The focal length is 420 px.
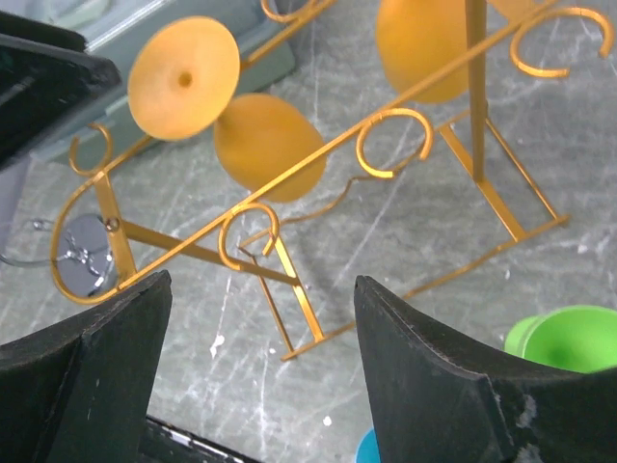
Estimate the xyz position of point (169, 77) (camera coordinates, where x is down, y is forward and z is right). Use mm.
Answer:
(-91, 241, -83)

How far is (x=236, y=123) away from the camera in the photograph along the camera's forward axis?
0.968 ft

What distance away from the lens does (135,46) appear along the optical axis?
0.48m

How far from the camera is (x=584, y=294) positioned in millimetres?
444

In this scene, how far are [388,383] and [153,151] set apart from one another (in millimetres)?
656

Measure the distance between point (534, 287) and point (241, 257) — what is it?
1.166 feet

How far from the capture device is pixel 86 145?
1.967 feet

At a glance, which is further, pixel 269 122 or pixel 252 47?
pixel 252 47

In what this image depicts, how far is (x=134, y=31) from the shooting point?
467 millimetres

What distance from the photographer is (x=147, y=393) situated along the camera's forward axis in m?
0.12

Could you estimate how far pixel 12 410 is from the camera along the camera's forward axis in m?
0.06

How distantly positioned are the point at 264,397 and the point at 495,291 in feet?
0.99

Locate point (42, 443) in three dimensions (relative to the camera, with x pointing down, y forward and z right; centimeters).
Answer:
(3.5, 6.6, -4.4)

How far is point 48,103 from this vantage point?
0.623ft

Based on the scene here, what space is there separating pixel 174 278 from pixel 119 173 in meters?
0.23

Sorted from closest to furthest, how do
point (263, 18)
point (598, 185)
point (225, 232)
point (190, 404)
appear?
1. point (225, 232)
2. point (598, 185)
3. point (263, 18)
4. point (190, 404)

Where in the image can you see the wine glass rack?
(476, 125)

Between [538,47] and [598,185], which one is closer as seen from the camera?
[598,185]
